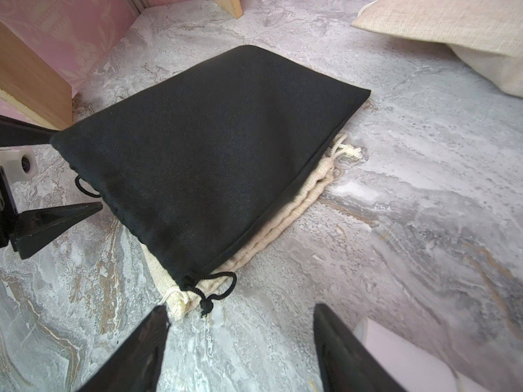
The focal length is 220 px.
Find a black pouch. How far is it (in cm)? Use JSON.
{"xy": [196, 157], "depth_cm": 19.6}
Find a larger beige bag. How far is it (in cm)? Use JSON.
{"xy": [497, 33], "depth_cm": 16.0}
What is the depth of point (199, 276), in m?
0.163
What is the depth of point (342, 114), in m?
0.219
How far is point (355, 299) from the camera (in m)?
0.169
